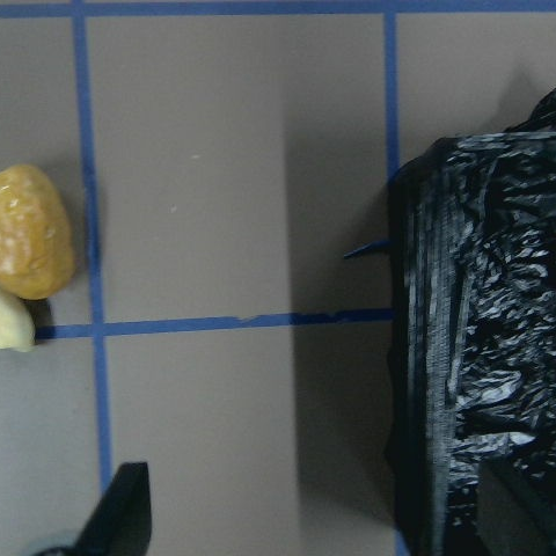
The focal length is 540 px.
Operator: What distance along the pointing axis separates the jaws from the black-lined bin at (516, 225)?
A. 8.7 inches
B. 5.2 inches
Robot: A
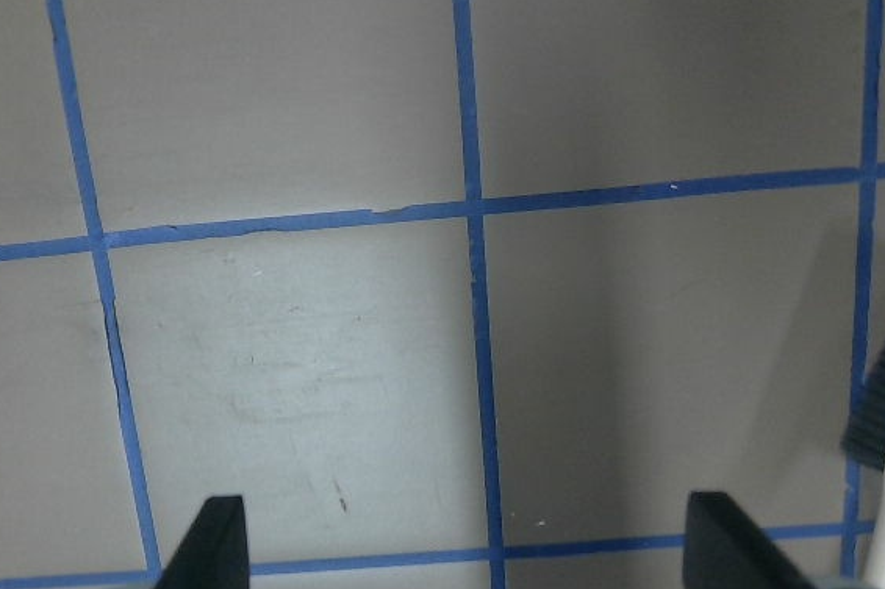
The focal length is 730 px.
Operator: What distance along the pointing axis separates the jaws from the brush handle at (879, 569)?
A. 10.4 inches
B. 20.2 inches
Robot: A
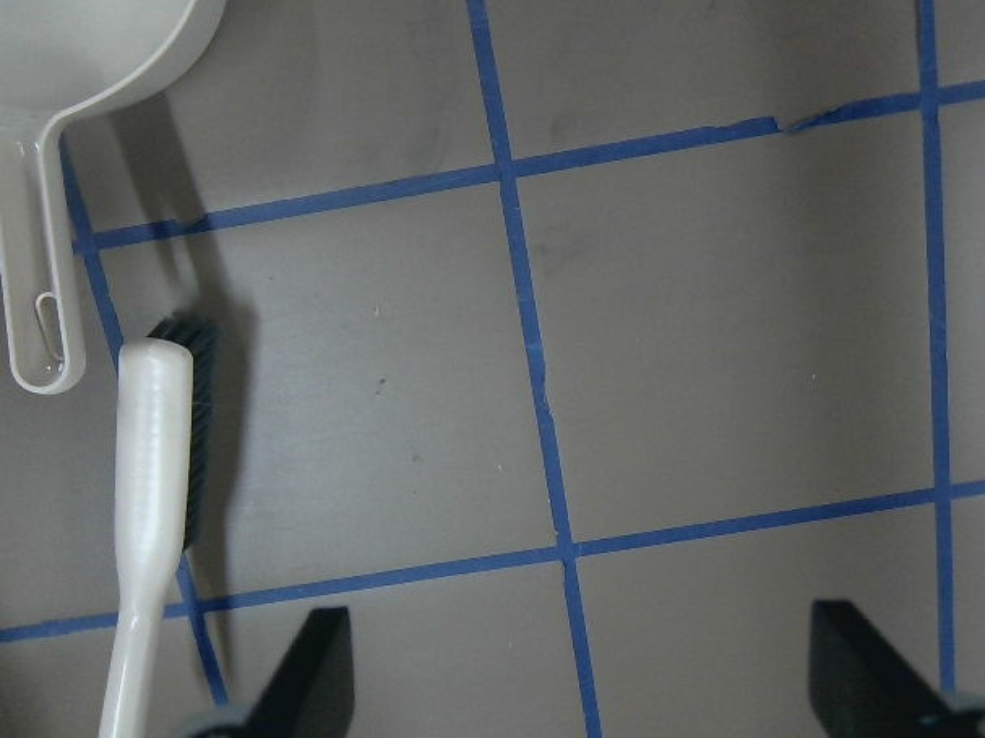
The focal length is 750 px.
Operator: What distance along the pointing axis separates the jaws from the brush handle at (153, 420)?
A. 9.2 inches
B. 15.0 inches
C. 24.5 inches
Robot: A
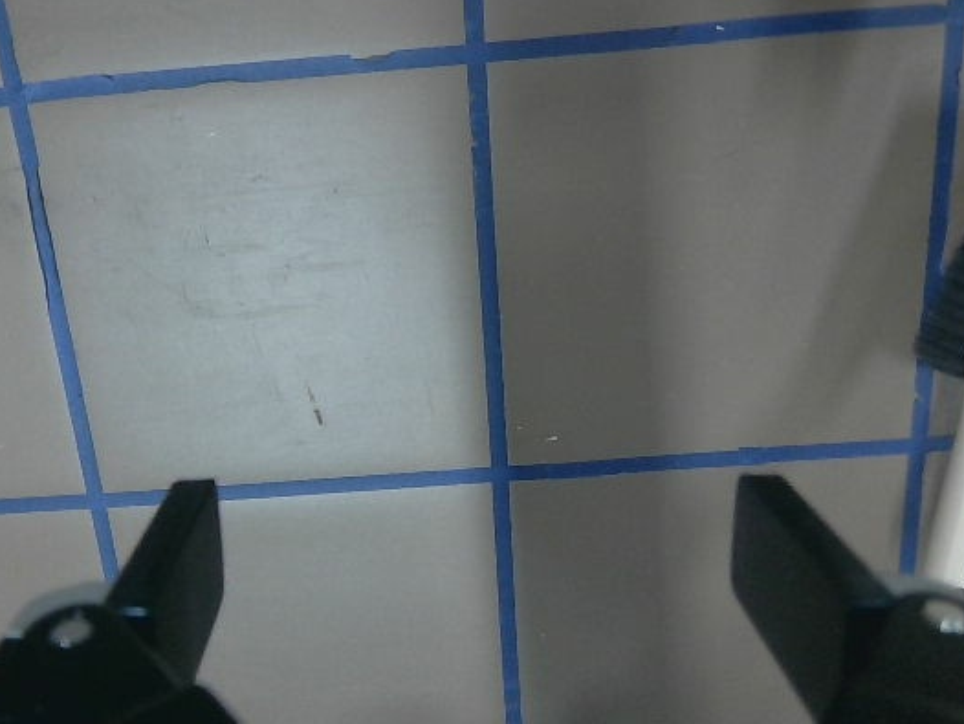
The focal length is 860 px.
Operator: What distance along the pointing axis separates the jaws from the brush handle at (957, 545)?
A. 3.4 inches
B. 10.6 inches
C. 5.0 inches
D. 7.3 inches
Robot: B
